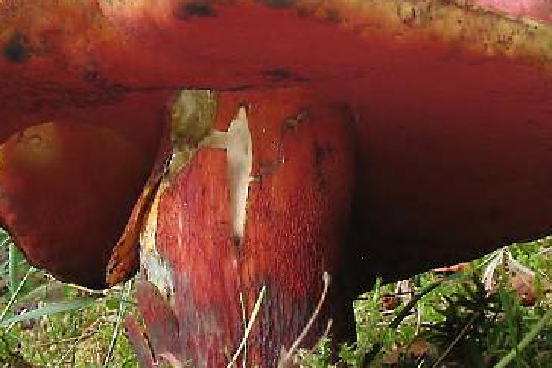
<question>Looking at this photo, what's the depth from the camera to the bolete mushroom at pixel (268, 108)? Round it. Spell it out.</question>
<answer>thirty-one centimetres</answer>
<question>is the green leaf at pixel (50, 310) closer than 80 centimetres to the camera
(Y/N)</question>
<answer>Y</answer>
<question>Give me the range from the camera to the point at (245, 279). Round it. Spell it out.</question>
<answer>thirty-one centimetres</answer>
